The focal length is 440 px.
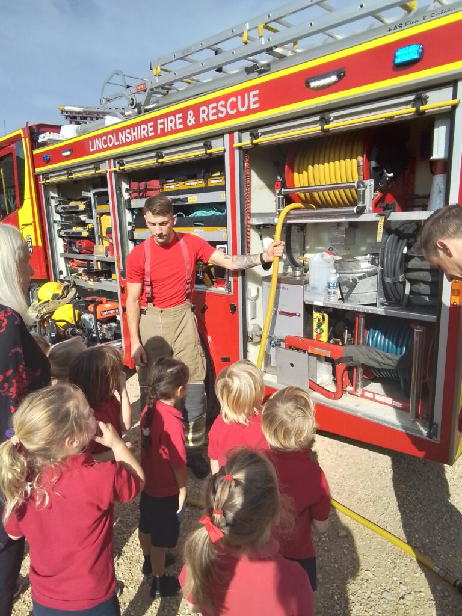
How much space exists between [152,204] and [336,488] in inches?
90.8

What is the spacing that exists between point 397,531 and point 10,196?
19.4ft

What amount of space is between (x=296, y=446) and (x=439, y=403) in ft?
4.03

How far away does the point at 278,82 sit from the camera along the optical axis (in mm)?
2832

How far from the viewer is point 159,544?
2.13 meters

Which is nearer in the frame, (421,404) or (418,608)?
(418,608)

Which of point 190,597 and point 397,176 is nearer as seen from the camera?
point 190,597

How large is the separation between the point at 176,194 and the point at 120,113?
134 centimetres

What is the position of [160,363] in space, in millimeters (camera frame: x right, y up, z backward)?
(-361, -284, -2283)

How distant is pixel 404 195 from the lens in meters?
3.15

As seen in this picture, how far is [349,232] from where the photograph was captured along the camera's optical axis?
340 centimetres

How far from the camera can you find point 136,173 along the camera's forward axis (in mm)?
4496

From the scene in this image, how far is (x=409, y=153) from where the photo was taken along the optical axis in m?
3.14

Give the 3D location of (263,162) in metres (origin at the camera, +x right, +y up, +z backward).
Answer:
(0.25, 1.15, -3.50)

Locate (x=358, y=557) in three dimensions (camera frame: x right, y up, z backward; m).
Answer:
(0.70, -1.36, -2.42)

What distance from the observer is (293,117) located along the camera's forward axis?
2.83m

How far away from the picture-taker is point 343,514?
8.98 feet

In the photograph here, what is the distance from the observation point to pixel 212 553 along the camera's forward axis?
1217mm

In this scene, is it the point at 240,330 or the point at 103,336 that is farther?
the point at 103,336

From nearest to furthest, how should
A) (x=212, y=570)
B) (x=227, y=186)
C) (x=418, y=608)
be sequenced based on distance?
(x=212, y=570) < (x=418, y=608) < (x=227, y=186)

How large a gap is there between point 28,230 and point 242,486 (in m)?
5.59

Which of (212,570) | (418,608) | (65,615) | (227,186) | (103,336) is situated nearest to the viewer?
(212,570)

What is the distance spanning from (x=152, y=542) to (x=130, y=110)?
3818 millimetres
